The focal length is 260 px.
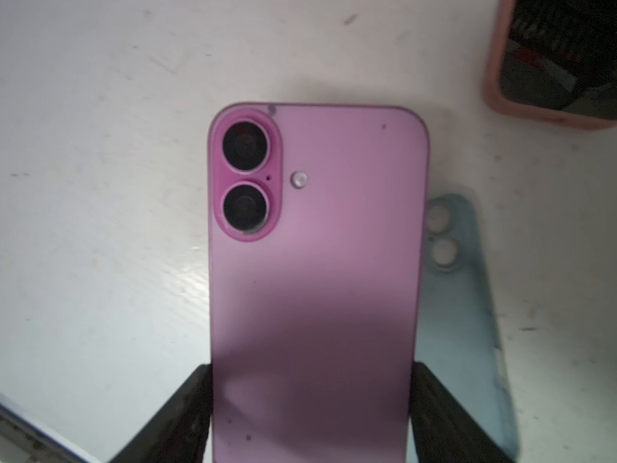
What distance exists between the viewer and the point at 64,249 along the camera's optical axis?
15.4 centimetres

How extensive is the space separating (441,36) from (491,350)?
0.166 meters

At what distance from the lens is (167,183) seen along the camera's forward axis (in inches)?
5.83

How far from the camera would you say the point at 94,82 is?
146mm

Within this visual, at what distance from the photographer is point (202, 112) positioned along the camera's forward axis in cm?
14.4

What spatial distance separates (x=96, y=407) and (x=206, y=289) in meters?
0.098

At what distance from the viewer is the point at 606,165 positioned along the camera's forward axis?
13.8 centimetres

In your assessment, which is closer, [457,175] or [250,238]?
[250,238]

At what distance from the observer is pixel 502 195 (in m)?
0.142

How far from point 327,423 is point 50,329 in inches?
6.87

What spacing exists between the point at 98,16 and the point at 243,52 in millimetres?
83

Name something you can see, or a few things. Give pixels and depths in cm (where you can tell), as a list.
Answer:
- pale blue case (459, 305): 14.7 cm
- pink phone (319, 240)

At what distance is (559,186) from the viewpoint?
0.459 ft

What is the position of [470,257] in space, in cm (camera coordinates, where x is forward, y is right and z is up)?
(14.5, 9.1, -1.4)

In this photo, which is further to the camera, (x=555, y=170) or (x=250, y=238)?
(x=555, y=170)

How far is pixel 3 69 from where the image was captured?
14.7 cm

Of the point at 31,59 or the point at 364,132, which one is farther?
the point at 31,59

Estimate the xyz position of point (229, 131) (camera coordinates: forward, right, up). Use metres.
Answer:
(0.080, -0.025, 0.029)
